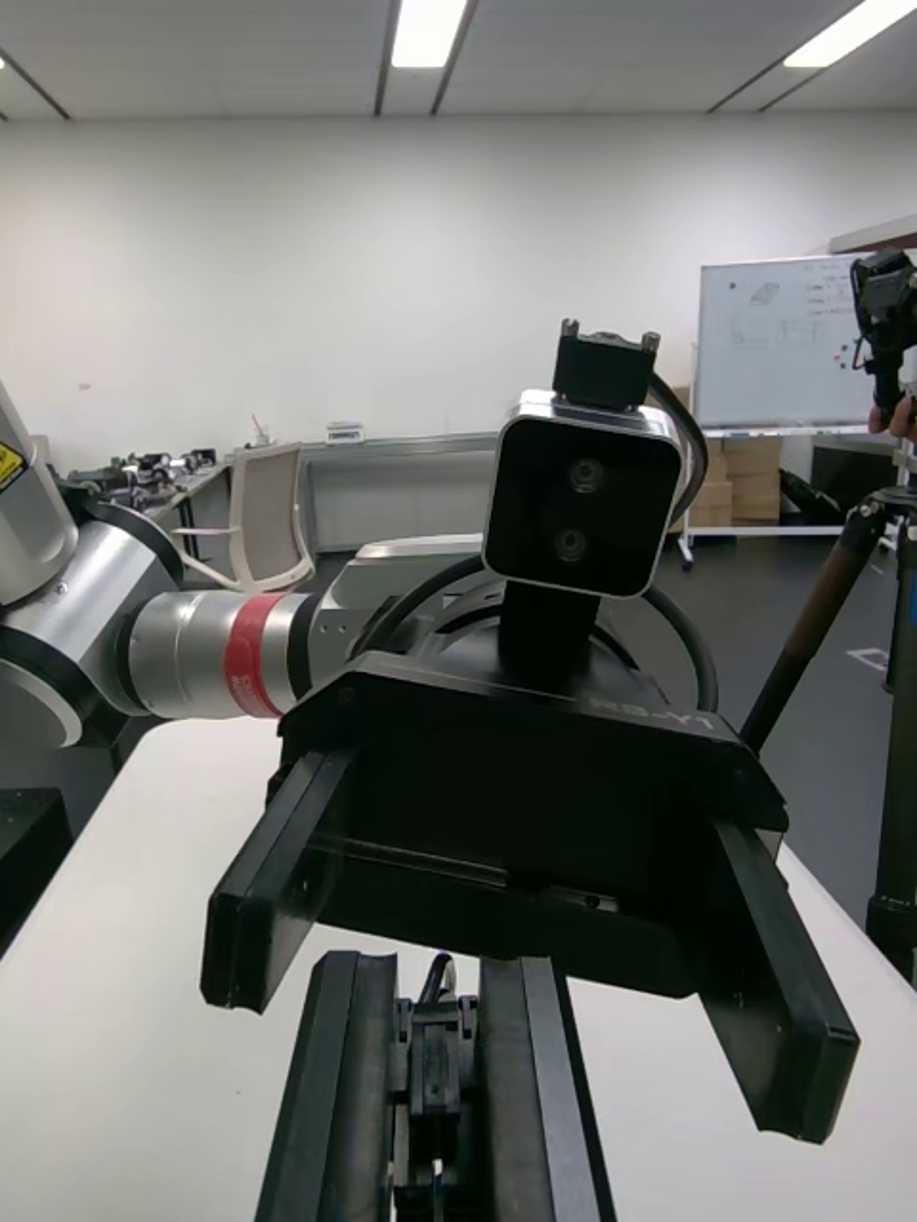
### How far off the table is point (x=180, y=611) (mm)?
348 millimeters

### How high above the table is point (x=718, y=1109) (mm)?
0 millimeters

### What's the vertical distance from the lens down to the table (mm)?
454 millimeters

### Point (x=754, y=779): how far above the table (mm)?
367 millimeters

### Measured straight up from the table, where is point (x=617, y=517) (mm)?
423 millimeters

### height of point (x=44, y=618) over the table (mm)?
352 millimeters

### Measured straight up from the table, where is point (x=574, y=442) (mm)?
441 millimeters

